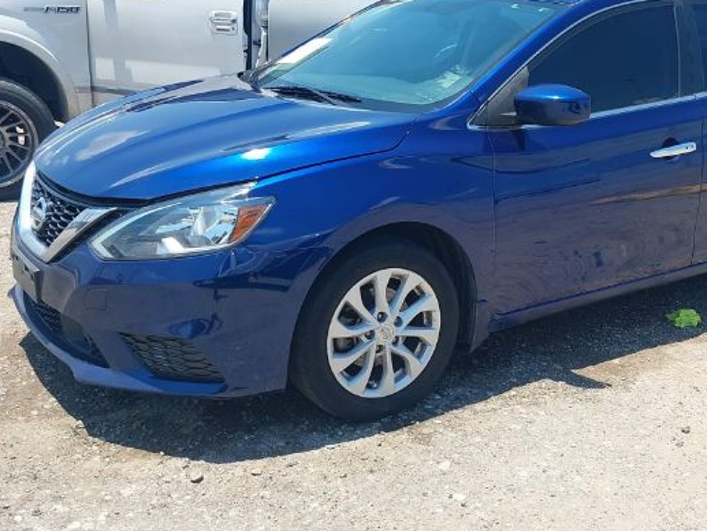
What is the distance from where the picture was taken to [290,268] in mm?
3413

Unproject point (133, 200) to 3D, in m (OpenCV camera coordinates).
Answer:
(-0.77, -0.23, 3.47)

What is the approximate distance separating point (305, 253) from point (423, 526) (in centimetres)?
99

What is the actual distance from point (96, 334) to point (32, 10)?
4.24 m

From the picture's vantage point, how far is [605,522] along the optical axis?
10.6 feet

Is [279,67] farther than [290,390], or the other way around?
[279,67]

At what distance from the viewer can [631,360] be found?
4.51 m

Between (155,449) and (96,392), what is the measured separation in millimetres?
560

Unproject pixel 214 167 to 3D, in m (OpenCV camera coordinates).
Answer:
(-0.50, -0.35, 3.49)

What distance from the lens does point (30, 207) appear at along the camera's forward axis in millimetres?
3972

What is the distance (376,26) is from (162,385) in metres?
2.22

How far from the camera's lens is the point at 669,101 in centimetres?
449

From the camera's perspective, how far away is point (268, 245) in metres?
3.38

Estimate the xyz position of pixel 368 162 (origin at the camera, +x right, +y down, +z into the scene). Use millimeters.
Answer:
(56, -382, 3598)

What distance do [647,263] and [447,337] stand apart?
1.22 meters

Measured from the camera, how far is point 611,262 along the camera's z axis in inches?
172

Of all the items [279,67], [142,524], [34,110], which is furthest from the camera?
[34,110]

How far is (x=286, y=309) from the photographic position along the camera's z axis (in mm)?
3466

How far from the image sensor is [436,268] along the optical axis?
378cm

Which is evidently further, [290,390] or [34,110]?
[34,110]

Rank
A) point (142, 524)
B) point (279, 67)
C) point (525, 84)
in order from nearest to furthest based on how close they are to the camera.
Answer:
point (142, 524) → point (525, 84) → point (279, 67)

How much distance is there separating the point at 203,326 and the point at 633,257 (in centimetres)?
211
